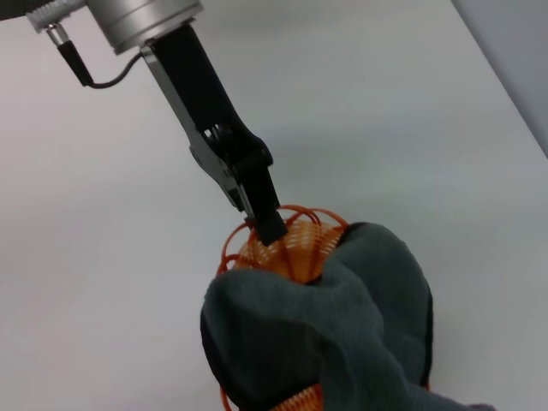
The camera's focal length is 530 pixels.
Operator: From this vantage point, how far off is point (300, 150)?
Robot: 51.5 cm
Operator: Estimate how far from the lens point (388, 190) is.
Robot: 50.0 cm
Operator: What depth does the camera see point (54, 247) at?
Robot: 48.7 cm
